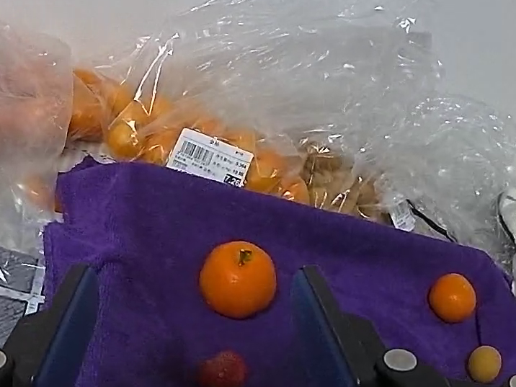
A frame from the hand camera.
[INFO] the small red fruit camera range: 7.3 inches
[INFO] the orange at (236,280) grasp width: 1.6 inches
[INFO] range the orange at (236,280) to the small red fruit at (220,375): 2.1 inches
